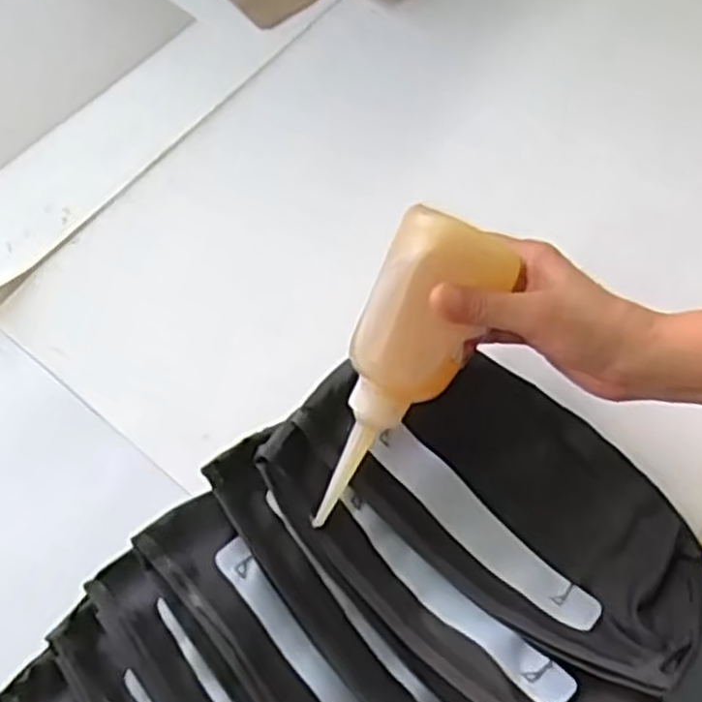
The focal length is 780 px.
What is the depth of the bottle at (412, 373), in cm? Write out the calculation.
Opposite edges: (452, 216), (316, 528)
True size ≈ 18.5 cm
Size in the image = √((452 − 316)² + (528 − 216)²) = 340 px
Depth = focal length × true size ÷ size in the image = 780 × 18.5 ÷ 340 = 42.4 cm
